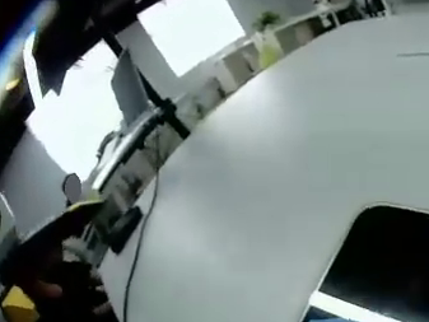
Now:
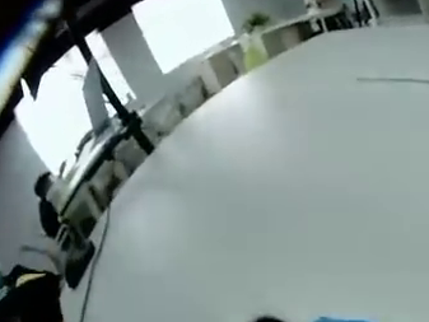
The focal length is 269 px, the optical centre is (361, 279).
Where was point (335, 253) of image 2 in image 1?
[420, 161]
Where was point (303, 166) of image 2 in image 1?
[372, 111]
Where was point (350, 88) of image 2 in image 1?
[393, 61]
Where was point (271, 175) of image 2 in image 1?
[343, 119]
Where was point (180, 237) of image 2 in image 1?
[255, 173]
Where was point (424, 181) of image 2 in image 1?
out of view
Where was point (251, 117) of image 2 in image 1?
[303, 87]
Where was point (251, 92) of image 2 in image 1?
[292, 71]
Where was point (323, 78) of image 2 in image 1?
[364, 55]
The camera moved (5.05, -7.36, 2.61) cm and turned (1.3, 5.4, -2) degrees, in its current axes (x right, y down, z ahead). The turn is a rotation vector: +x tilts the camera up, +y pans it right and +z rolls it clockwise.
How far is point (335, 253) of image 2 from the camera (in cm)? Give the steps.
Match in image 1: (420, 161)
Lens distortion: too large to triangulate
Depth by eye ≈ 18.2 cm
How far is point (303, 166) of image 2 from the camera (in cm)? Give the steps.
Match in image 1: (372, 111)
Lens distortion: too large to triangulate
Depth by eye ≈ 23.9 cm
